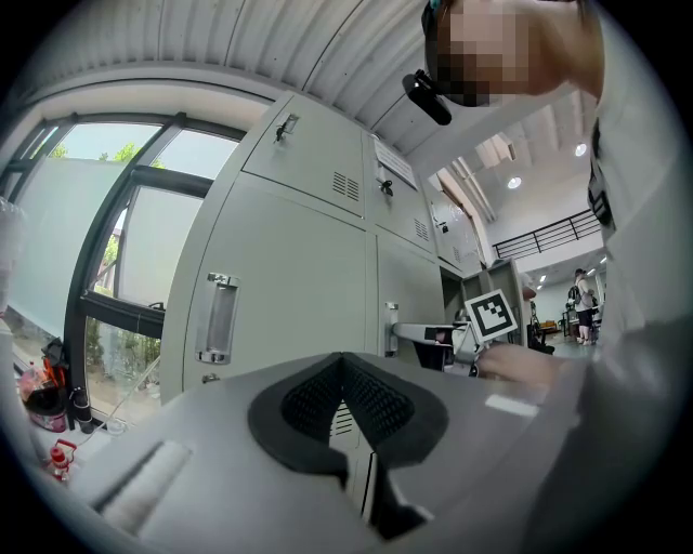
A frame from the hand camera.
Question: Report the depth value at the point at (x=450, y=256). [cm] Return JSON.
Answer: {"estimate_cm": 58.3}

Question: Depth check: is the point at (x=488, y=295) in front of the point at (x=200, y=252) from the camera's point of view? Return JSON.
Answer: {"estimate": false}

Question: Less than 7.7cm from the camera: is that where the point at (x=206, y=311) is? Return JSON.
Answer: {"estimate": false}

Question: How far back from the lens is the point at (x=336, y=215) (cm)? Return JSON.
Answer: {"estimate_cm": 30.5}

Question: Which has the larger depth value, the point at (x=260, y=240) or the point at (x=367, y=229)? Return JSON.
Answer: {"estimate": "point at (x=367, y=229)"}

